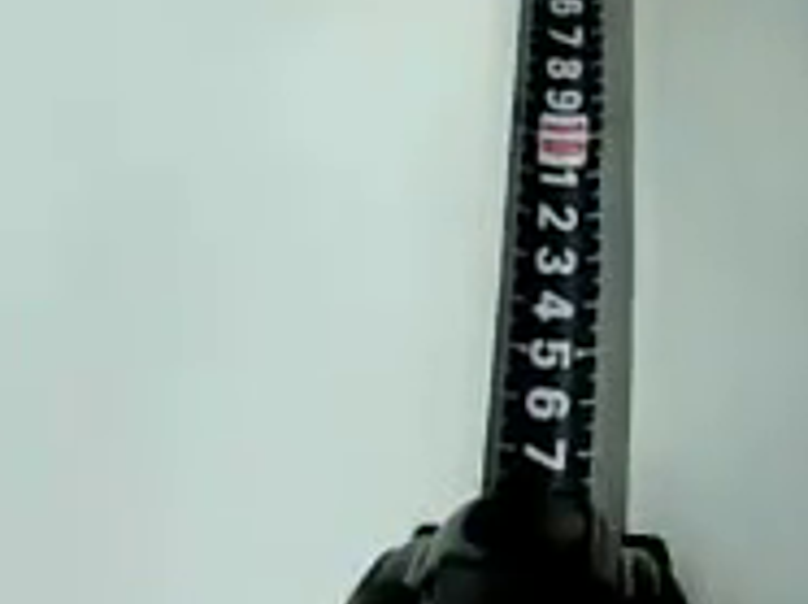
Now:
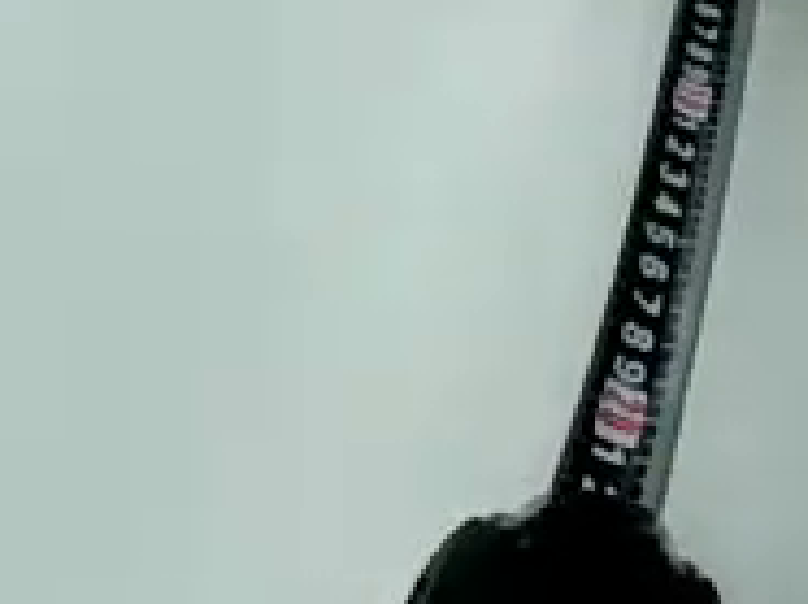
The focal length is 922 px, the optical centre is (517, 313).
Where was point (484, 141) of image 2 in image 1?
[363, 98]
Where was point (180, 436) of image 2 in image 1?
[116, 492]
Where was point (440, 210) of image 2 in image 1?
[331, 185]
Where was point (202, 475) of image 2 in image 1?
[146, 529]
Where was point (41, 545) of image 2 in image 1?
out of view
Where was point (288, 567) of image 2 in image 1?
out of view
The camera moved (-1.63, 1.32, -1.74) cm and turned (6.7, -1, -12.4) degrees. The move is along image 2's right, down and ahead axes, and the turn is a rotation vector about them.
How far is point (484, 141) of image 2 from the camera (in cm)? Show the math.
Match in image 1: (363, 98)
Lens distortion: small
Without the rotation = (363, 98) rotated by (-6.7, 1, 12.4) degrees = (420, 183)
Shift in x = 420 - 484 = -64 px
Pixels from centre = 420 - 517 = -97 px
Depth = (focal length · move right - pixels from centre · move ahead) / shift = (922 · (-1.63) - (-97) · (-1.74)) / (-64) = (-1502.86 - 168.78) / (-64) = -1671.64 / (-64) = 26.1 cm
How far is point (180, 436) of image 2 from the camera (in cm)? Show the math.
Match in image 1: (116, 492)
Lens distortion: too large to triangulate
Estimated depth ≈ 20.3 cm
